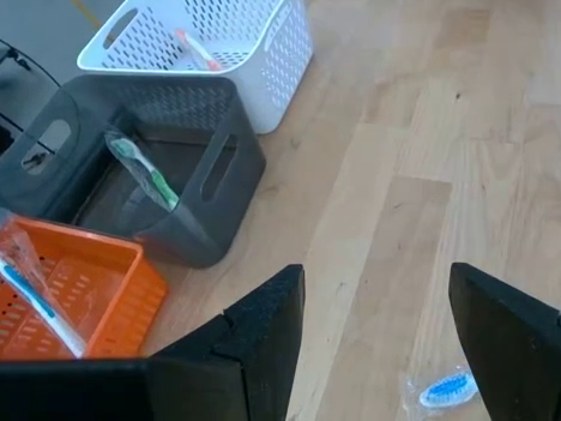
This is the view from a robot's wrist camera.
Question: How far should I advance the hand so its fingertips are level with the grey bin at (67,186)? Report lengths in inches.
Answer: 10.0 in

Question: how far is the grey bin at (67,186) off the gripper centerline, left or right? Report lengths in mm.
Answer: 269 mm left

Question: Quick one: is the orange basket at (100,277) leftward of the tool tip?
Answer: yes

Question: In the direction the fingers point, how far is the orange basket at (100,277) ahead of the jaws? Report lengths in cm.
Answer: 19.1 cm

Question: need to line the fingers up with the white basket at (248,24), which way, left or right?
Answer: left

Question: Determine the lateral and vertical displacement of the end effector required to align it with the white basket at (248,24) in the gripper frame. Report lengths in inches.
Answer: 4.4 in left and 4.0 in up

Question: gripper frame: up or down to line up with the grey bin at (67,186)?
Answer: down

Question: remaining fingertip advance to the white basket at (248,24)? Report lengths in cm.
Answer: 37.5 cm

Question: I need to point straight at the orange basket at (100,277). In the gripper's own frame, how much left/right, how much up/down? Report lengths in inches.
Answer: 8.4 in left and 4.4 in down

